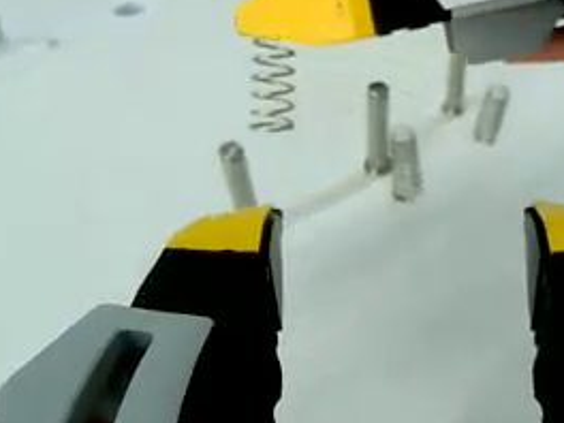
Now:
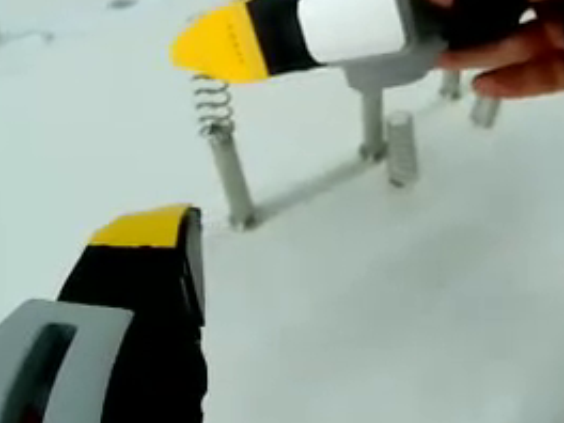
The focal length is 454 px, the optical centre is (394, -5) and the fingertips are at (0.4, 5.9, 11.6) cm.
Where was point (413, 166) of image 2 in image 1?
[416, 180]
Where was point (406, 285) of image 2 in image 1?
[403, 296]
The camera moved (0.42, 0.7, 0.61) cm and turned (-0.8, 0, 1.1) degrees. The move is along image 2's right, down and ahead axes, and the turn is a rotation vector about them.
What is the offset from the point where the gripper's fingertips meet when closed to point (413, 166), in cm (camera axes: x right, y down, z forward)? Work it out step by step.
Same point in image 1: (416, 180)
Lens distortion: small
Corrected for the turn = (416, 180) rotated by (0.8, 0, -1.1) degrees = (419, 172)
Parallax in x = 419 − 413 = 6 px, too small to triangulate
Depth by eye ≈ 23.4 cm
Right of the camera ≈ 1.0 cm
Down from the camera ≈ 9.3 cm
Offset = (right, down, depth) − fingertips = (1.0, 9.3, 23.4) − (0.4, 5.9, 11.6) = (0.6, 3.4, 11.8) cm
Between the fingers? no
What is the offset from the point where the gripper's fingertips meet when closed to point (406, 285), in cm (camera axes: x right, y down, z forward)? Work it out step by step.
Same point in image 1: (403, 296)
Lens distortion: too large to triangulate
Depth by eye ≈ 16.8 cm
Right of the camera ≈ 0.5 cm
Down from the camera ≈ 12.6 cm
Offset = (right, down, depth) − fingertips = (0.5, 12.6, 16.8) − (0.4, 5.9, 11.6) = (0.1, 6.7, 5.2) cm
Between the fingers? no
